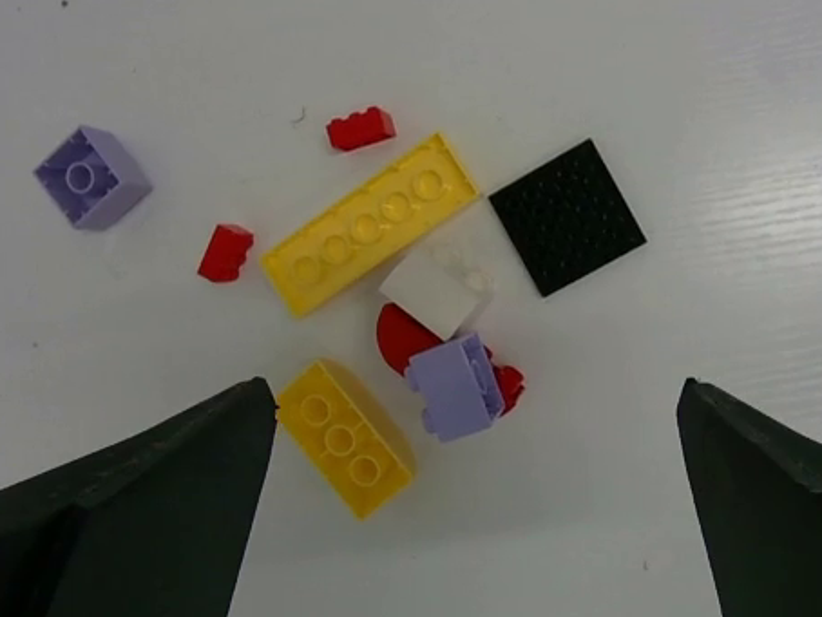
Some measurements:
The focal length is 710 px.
Dragging a cursor across the photo from the right edge to the left edge, which would it pass first, the lilac brick seen at (93, 180) or the black square tile seen at (567, 221)?
The black square tile
Would shifting the black square tile seen at (567, 221) to the left, in the camera's view, reduce its clearance from the red lego seen at (366, 127)?
Yes
If pixels are streamed from the bottom row upward, does the black square tile seen at (567, 221) arrive after the red lego seen at (366, 127)?
No
In a Cartesian frame with y pointing up over the image, would subtracting the y of the black square tile seen at (567, 221) from the y of the red lego seen at (366, 127) give a positive or negative number?
Positive
Which half of the frame is the worse place to drop a tool that must not touch the lilac brick seen at (93, 180), left or right?
Left
